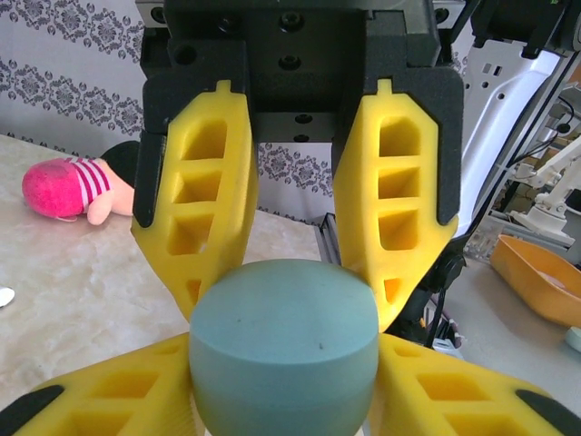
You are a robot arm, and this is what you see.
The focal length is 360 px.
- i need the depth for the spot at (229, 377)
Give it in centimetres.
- 6.2 centimetres
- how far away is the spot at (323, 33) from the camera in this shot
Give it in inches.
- 3.8 inches
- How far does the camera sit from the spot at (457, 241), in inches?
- 15.7 inches
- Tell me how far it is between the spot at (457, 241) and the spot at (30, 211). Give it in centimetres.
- 50.7 centimetres
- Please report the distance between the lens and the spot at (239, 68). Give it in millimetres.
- 91 millimetres
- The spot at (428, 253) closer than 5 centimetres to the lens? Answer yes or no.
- No
